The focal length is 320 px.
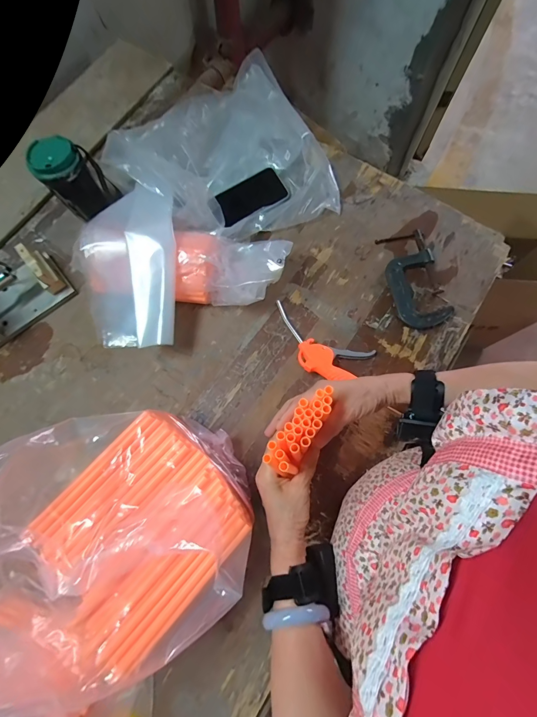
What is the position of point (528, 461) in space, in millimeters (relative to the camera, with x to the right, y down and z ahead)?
(157, 63, 195)

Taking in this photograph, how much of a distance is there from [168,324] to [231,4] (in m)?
1.11

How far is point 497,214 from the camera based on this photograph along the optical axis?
105.7cm

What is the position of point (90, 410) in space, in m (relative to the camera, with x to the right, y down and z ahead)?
(-0.307, 0.090, 0.556)

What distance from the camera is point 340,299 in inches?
23.65

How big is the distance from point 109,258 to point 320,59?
1.32 m

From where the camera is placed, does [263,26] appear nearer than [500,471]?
No

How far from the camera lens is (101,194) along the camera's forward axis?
0.62 meters

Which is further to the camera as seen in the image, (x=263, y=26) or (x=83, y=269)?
(x=263, y=26)

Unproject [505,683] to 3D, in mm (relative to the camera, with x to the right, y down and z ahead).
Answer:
(106, 145, 144)

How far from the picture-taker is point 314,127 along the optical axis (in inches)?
30.45

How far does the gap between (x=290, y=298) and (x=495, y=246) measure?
1.322 ft

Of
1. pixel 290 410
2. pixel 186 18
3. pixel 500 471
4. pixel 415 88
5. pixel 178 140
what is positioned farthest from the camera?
pixel 415 88

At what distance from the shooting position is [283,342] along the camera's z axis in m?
0.58

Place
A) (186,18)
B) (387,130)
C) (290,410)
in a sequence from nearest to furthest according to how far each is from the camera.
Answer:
(290,410)
(186,18)
(387,130)

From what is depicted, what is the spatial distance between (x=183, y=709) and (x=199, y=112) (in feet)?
3.28

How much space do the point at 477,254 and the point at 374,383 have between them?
413 mm

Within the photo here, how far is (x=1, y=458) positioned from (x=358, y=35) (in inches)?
61.91

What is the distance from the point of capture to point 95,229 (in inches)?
21.52

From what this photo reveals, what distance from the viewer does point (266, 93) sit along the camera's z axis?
0.67m

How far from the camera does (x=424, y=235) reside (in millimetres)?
612

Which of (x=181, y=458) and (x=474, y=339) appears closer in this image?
(x=181, y=458)

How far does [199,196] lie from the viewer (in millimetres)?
613
